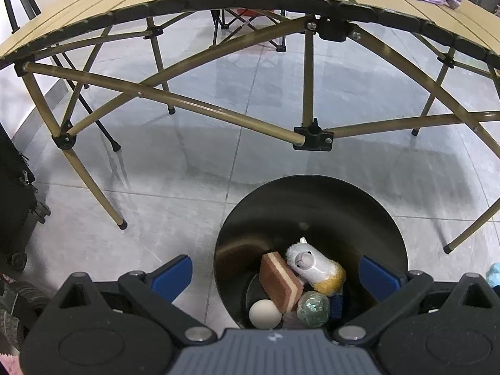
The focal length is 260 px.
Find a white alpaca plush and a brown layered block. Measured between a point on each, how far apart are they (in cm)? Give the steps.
White alpaca plush: pixel (314, 267), depth ~ 40.6 cm
Brown layered block: pixel (280, 287), depth ~ 42.7 cm
Offset in the image plane ~ 6.9 cm
Depth offset = 42.7 - 40.6 = 2.1 cm
Distance = sqrt(offset in the image plane**2 + depth offset**2) = sqrt(6.9**2 + 2.1**2) = 7.2 cm
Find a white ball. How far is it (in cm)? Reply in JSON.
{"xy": [265, 312], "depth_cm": 44.1}
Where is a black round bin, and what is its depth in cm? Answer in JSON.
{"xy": [312, 211], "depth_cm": 38.2}
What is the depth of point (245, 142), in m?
0.721
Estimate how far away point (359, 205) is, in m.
0.324
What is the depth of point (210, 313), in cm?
46.9
